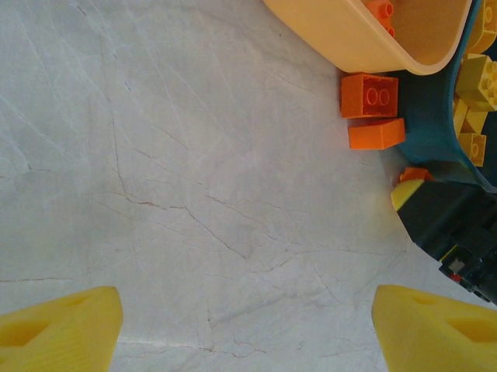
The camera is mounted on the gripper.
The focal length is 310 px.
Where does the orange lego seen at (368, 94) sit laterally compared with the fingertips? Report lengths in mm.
99 mm to the right
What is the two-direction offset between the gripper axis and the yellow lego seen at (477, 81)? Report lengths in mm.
204 mm to the right and 39 mm up
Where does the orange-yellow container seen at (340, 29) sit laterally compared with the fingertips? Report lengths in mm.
57 mm to the right
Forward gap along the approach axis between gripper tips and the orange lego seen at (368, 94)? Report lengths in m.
0.182 m
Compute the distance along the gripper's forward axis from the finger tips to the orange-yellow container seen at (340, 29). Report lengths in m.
0.134 m
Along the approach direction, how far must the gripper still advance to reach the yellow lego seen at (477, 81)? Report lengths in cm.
21.0 cm
